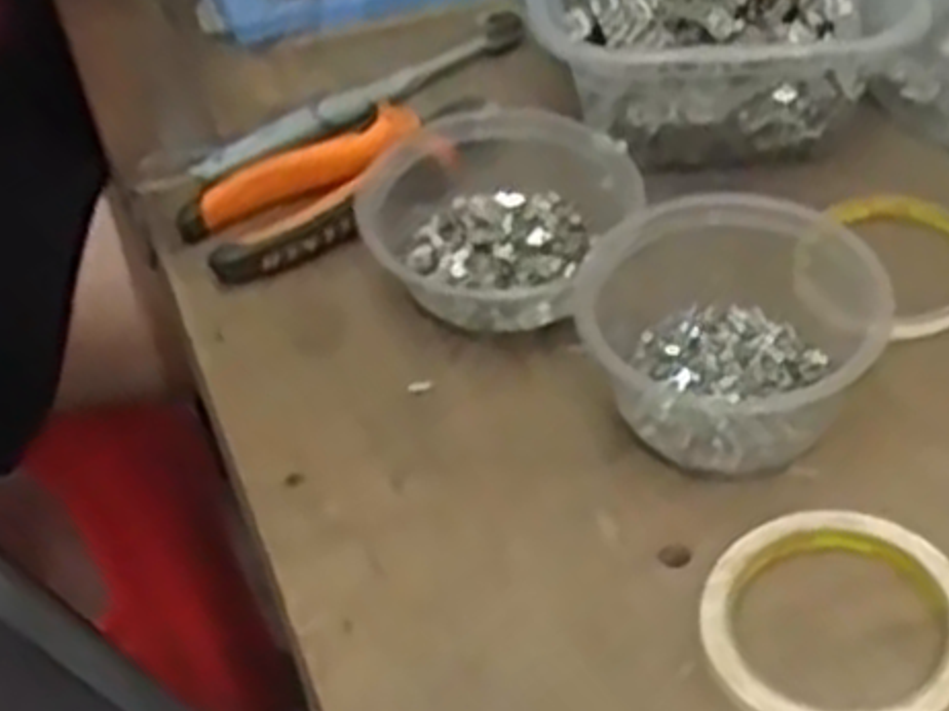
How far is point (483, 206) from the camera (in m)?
0.623
